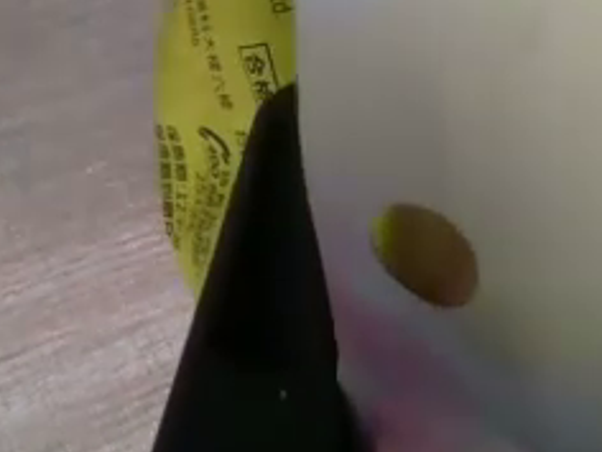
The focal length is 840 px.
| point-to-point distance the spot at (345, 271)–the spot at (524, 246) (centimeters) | 1.6 |
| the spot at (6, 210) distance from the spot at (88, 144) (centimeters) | 3.0 |
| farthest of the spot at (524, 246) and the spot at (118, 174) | spot at (118, 174) |
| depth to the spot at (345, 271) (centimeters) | 7.3 |
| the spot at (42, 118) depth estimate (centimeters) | 23.6 |
